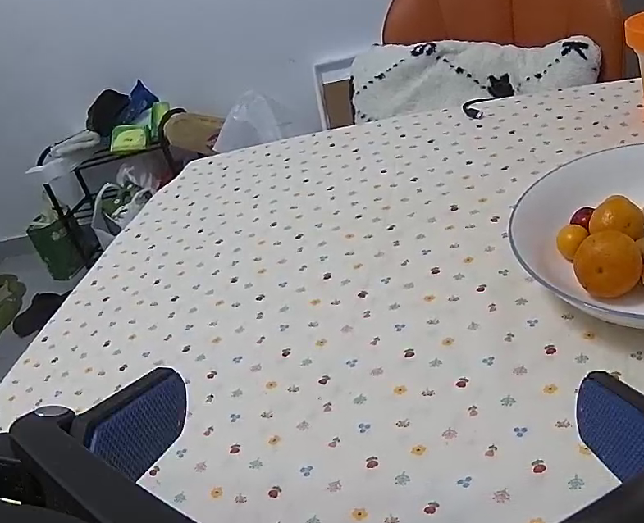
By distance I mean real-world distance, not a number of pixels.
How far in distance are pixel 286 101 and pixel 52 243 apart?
44.53 inches

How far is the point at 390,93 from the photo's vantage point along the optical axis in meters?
1.07

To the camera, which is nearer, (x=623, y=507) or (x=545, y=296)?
(x=623, y=507)

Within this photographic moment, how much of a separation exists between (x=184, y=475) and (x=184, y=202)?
16.48 inches

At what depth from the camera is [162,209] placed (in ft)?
2.36

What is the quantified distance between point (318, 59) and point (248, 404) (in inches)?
68.31

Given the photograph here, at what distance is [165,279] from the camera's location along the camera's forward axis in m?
0.57

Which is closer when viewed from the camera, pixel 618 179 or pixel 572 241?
pixel 572 241

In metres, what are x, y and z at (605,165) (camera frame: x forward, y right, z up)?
(0.435, 0.218, 0.073)

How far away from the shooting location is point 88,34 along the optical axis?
6.782 ft

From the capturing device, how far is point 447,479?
0.30 meters

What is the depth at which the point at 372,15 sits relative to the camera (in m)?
1.83

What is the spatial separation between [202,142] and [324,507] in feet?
6.05

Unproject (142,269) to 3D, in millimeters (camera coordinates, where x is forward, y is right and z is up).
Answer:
(600, -181, -9)

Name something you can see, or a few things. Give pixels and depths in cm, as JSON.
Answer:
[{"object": "flower-print tablecloth", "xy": [362, 277], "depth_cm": 47.3}]

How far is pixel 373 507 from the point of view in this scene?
0.30m

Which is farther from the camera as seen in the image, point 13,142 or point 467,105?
point 13,142

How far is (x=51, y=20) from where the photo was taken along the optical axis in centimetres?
206.2
